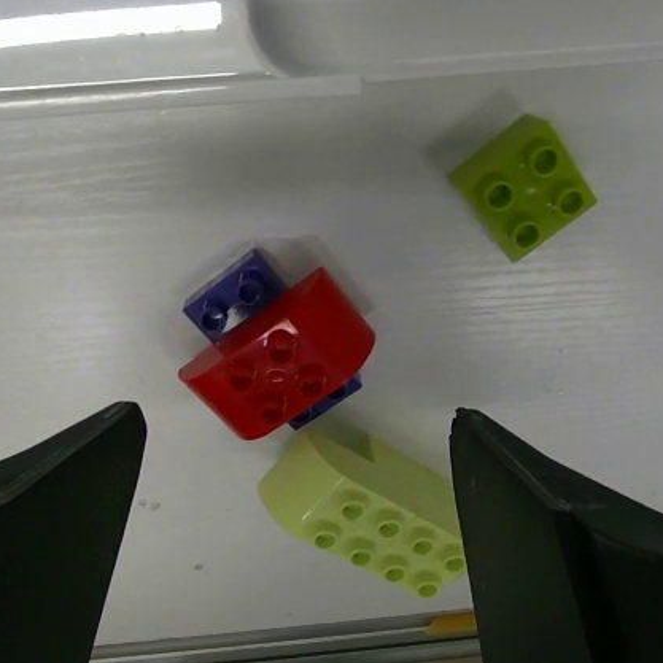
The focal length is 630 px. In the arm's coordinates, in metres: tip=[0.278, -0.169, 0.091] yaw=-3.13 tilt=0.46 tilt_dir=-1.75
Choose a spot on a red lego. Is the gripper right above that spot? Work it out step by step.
Red lego: pixel (279, 353)
Where the gripper would land: (282, 333)
Gap right in the image ≈ -0.001 m
Gap up in the image ≈ -0.007 m
Image right, in the arm's axes = (cos(yaw), sin(yaw)) = (cos(-3.13), sin(-3.13)) = (-1.000, -0.012)
Image up, in the arm's axes = (-sin(yaw), cos(yaw)) = (0.012, -1.000)
Move = gap right · image right + gap up · image up = -0.001 · (-1.000, -0.012) + (-0.007) · (0.012, -1.000) = (0.001, 0.007) m
Target = tip + move = (0.278, -0.169) + (0.001, 0.007) = (0.279, -0.162) m
Distance to move = √(0.001² + 0.007²) = 0.007 m
Lined up (within 0.02 m)? 0.007 < 0.02, so yes
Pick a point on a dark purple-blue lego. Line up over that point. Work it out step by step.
Dark purple-blue lego: pixel (236, 291)
Where the gripper would land: (282, 333)
Gap right in the image ≈ -0.015 m
Gap up in the image ≈ 0.009 m
Image right, in the arm's axes = (cos(yaw), sin(yaw)) = (cos(-3.13), sin(-3.13)) = (-1.000, -0.012)
Image up, in the arm's axes = (-sin(yaw), cos(yaw)) = (0.012, -1.000)
Move = gap right · image right + gap up · image up = -0.015 · (-1.000, -0.012) + 0.009 · (0.012, -1.000) = (0.015, -0.009) m
Target = tip + move = (0.278, -0.169) + (0.015, -0.009) = (0.293, -0.178) m
Distance to move = √(0.015² + (-0.009)²) = 0.017 m
Lined up before the move (within 0.02 m)? 0.017 < 0.02, so yes
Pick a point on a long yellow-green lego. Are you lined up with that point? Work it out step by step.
Long yellow-green lego: pixel (371, 511)
Where the gripper would land: (282, 333)
Gap right in the image ≈ 0.029 m
Gap up in the image ≈ -0.064 m
Image right, in the arm's axes = (cos(yaw), sin(yaw)) = (cos(-3.13), sin(-3.13)) = (-1.000, -0.012)
Image up, in the arm's axes = (-sin(yaw), cos(yaw)) = (0.012, -1.000)
Move = gap right · image right + gap up · image up = 0.029 · (-1.000, -0.012) + (-0.064) · (0.012, -1.000) = (-0.030, 0.064) m
Target = tip + move = (0.278, -0.169) + (-0.030, 0.064) = (0.248, -0.105) m
Distance to move = √((-0.030)² + 0.064²) = 0.071 m
Lined up (within 0.02 m)? 0.071 ≥ 0.02, so no
